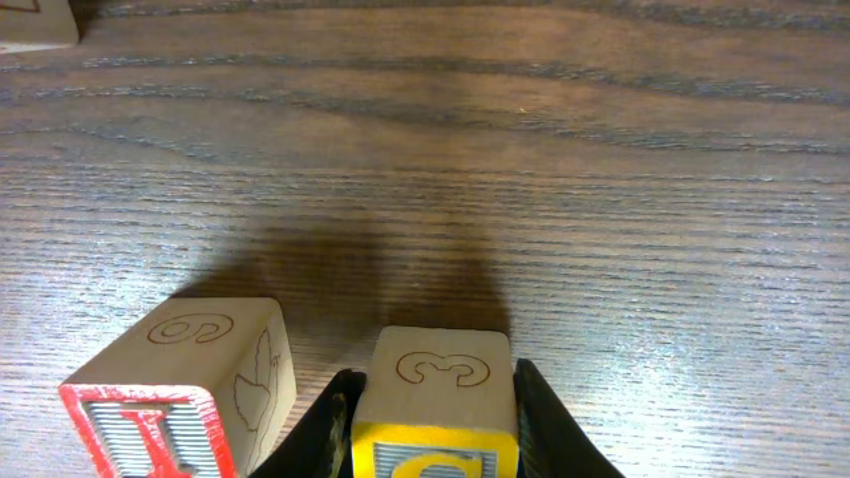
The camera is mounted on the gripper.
* **the yellow-faced cube @ (434, 416) depth value (inches):** 3.0
